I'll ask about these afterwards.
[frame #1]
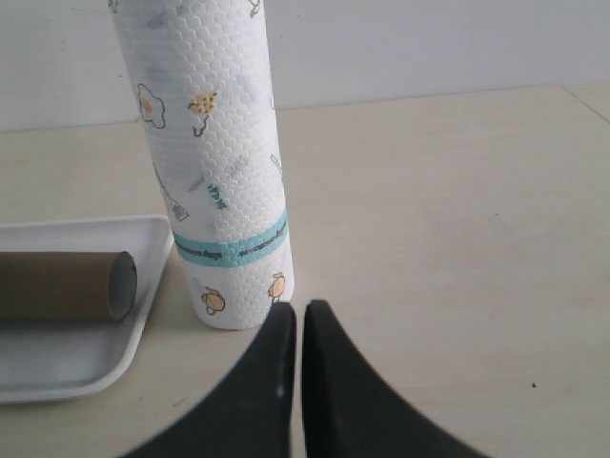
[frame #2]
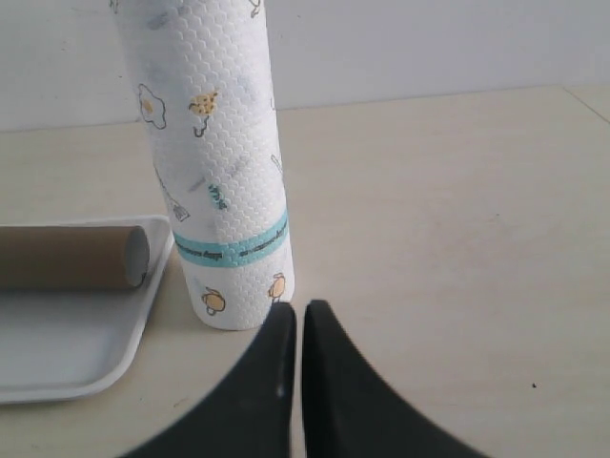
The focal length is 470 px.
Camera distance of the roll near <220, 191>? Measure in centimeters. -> 28.1 cm.
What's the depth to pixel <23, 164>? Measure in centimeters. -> 60.3 cm.
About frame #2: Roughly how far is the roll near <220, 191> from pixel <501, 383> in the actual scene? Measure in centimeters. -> 21.1 cm.
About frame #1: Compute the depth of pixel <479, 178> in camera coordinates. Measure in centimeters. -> 48.8 cm.
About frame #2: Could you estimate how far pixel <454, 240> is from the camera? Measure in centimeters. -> 41.2 cm.
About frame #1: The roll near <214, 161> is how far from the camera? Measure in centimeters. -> 27.0 cm.
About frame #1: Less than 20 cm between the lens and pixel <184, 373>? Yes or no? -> No.
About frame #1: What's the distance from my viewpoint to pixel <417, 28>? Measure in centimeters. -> 61.8 cm.
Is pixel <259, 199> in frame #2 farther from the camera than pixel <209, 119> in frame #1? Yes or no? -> Yes.
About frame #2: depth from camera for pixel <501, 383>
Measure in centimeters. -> 29.7 cm.
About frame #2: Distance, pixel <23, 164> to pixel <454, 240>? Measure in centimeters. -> 53.0 cm.
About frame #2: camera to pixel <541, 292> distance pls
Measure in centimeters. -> 35.5 cm.
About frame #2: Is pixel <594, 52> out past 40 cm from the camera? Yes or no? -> Yes.
